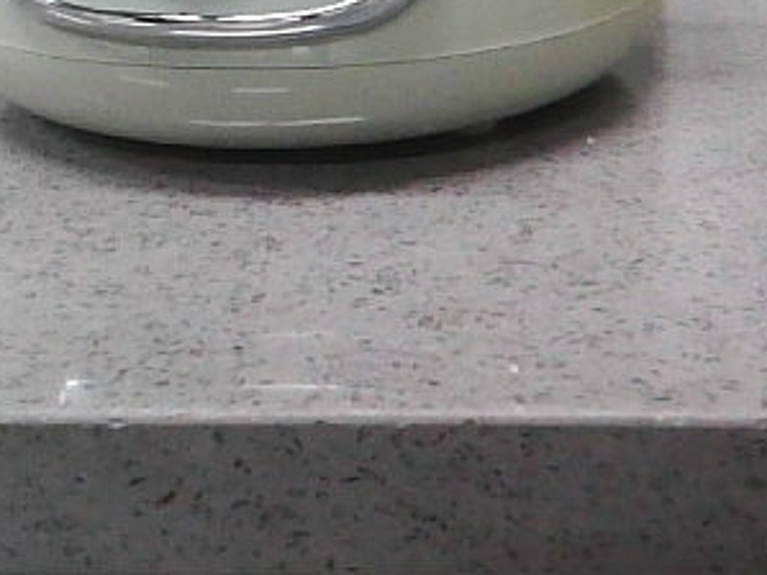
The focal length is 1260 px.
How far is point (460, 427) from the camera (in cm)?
25.3
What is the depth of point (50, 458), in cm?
25.6
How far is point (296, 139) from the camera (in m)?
0.346
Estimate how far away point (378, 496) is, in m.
0.259
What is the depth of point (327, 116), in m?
0.341
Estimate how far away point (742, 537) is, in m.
0.262
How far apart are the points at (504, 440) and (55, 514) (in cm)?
9.5
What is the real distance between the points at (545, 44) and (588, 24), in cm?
1.8
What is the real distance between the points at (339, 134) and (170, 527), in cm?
12.4
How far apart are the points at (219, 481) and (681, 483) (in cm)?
9.4
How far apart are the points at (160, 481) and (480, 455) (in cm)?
6.6
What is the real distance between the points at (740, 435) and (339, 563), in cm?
8.8
